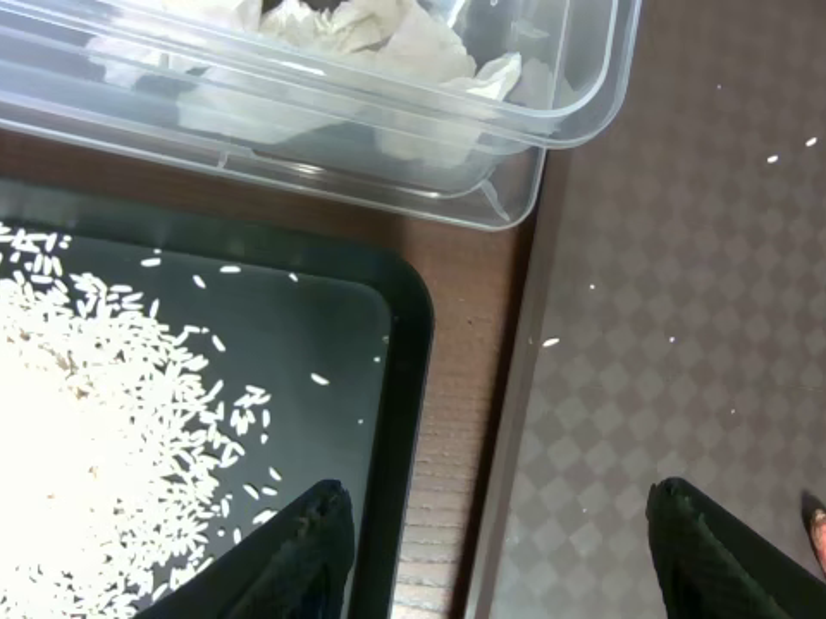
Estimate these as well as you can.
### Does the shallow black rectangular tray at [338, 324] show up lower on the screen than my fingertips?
No.

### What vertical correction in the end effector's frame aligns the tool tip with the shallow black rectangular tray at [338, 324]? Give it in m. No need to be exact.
It's 0.03 m down.

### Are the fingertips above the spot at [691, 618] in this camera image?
Yes.

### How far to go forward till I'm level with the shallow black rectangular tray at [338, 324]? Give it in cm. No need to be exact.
12 cm or so.

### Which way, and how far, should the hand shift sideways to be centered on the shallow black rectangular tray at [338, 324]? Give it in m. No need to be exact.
Best guess: 0.06 m left.

